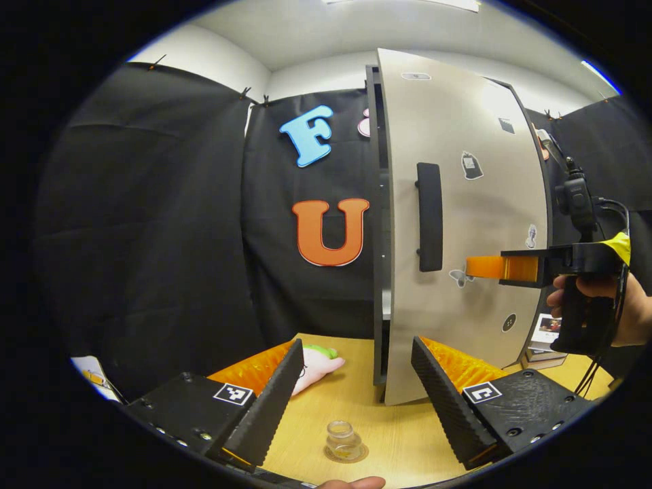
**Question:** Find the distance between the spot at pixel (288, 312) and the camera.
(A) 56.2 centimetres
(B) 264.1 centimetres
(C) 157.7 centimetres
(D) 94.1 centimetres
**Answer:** (D)

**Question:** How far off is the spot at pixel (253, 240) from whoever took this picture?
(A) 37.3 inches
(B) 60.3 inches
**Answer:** (A)

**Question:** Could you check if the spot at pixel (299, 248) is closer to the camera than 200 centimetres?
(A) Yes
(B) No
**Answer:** (A)

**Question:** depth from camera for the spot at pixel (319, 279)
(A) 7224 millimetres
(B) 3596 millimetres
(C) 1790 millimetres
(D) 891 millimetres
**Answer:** (D)

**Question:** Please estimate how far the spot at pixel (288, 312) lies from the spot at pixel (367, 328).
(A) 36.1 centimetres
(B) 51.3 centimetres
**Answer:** (A)

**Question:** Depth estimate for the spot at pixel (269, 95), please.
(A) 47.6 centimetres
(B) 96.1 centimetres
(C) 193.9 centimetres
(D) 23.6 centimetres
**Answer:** (B)

